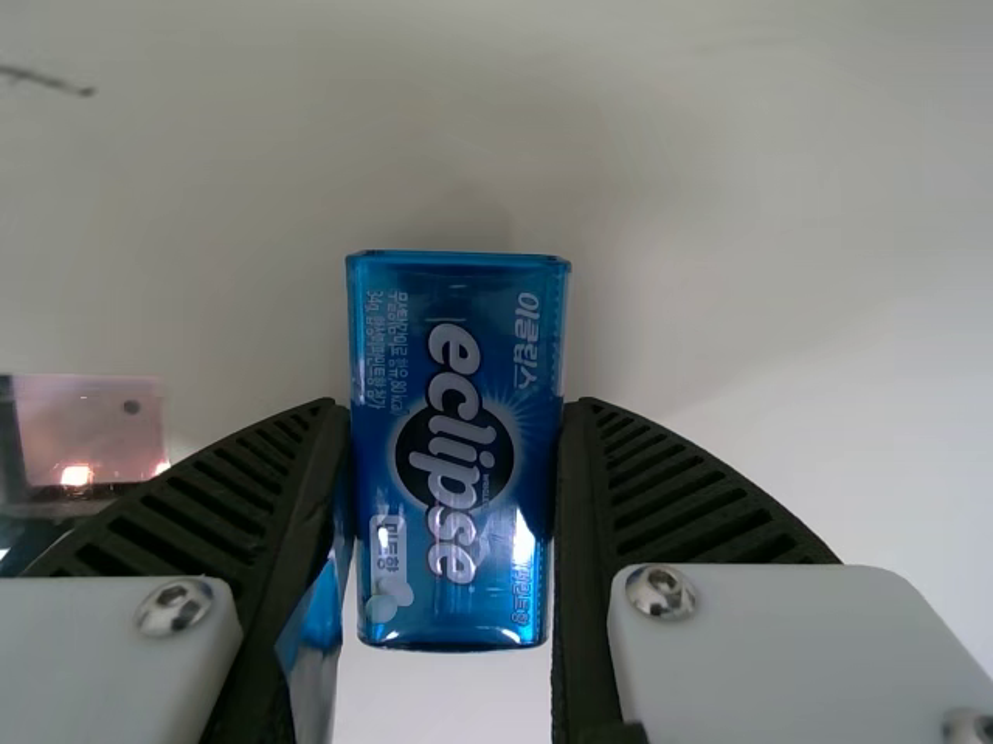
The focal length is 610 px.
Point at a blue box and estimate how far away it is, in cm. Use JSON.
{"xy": [456, 332], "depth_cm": 10.4}
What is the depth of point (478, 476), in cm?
10.9
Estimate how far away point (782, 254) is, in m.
0.13
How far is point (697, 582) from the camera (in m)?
0.07
